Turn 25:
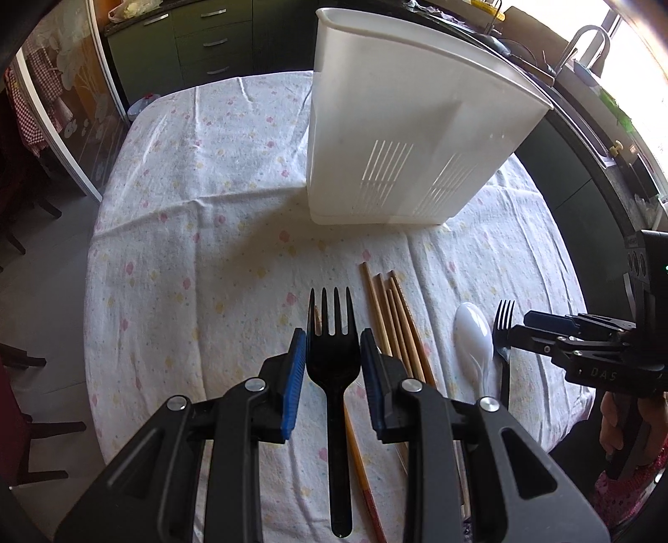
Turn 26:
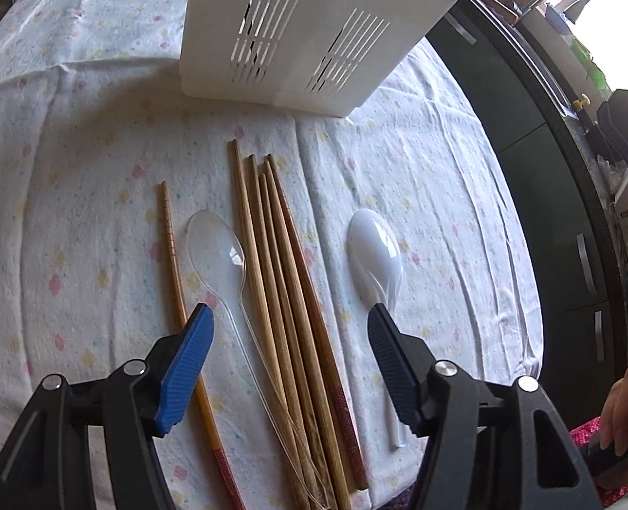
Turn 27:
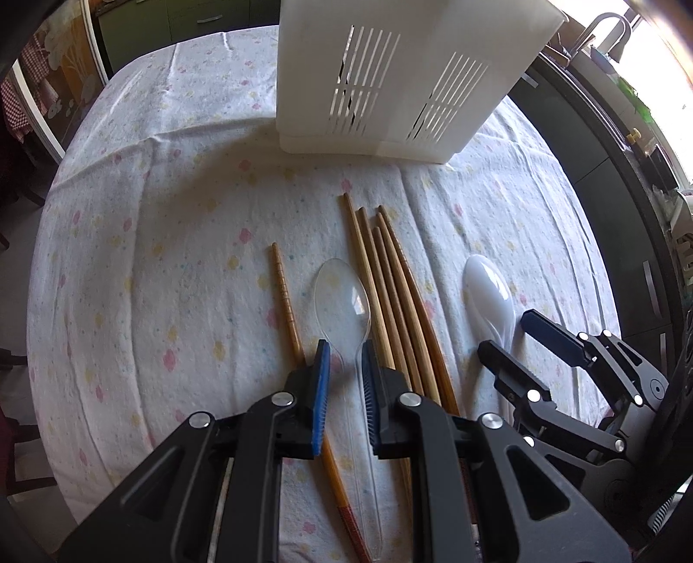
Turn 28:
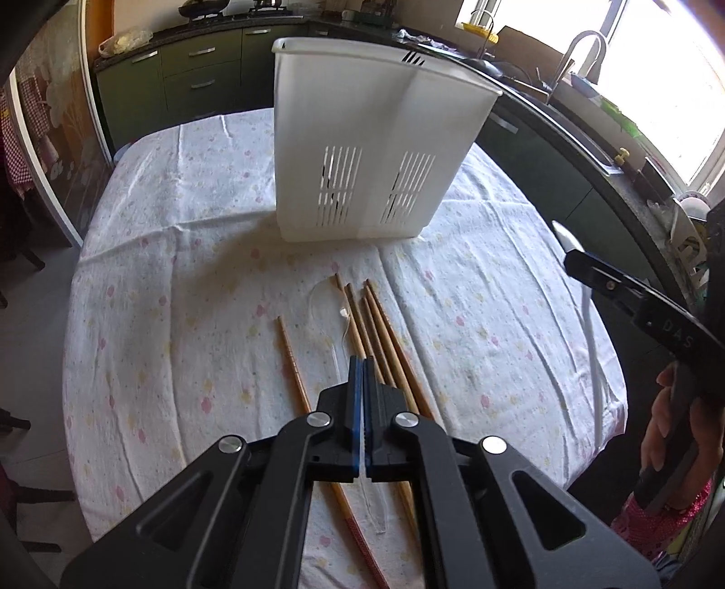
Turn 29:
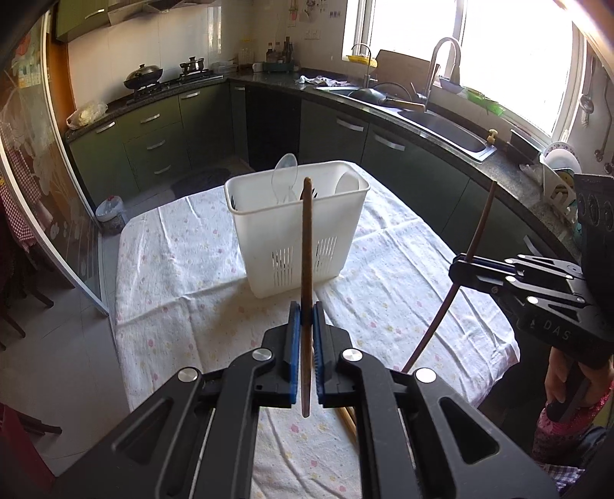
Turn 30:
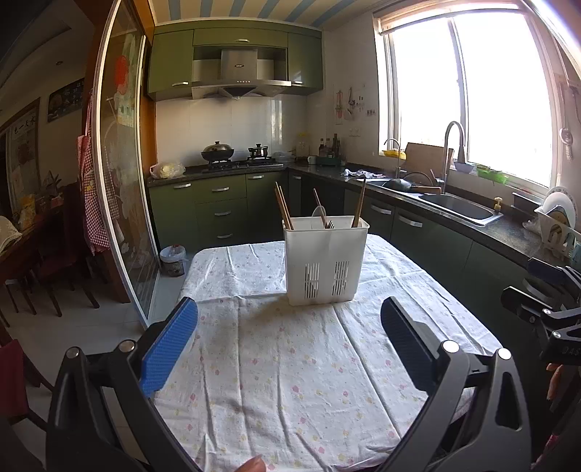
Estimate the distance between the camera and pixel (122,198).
1093 mm

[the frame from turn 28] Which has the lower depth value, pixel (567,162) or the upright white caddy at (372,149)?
The upright white caddy at (372,149)

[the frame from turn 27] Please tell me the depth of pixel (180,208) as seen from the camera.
136 mm

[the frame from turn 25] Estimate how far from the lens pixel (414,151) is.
136 mm

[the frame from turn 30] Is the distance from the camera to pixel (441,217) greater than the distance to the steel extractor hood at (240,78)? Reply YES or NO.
NO

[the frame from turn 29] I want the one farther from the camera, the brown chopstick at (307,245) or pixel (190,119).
Pixel (190,119)

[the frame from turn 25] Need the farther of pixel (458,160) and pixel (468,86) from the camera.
Pixel (458,160)

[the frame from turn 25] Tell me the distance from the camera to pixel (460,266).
222 mm

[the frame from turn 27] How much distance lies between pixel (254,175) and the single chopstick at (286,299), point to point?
82 mm

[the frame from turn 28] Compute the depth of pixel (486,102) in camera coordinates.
133 mm

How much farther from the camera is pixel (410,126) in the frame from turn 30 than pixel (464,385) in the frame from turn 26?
1328 mm

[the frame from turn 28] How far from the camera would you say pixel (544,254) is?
304 mm

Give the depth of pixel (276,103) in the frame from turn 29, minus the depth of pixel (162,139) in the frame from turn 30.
-830 mm

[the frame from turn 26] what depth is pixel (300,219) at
182 mm

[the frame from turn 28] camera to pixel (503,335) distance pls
228 mm

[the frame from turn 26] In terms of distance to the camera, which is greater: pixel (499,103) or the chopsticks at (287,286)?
Pixel (499,103)

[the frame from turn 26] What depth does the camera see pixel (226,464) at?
122 mm

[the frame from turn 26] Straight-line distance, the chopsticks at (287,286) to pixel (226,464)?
105 mm

